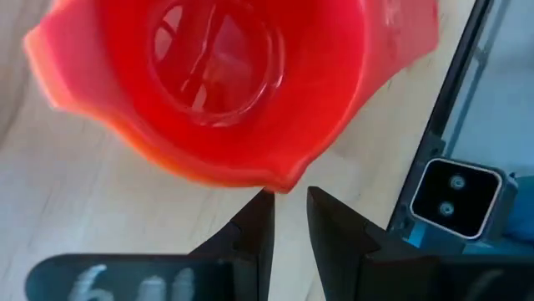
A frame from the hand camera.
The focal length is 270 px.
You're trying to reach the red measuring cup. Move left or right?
left
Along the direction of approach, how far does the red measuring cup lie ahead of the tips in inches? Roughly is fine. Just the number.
1
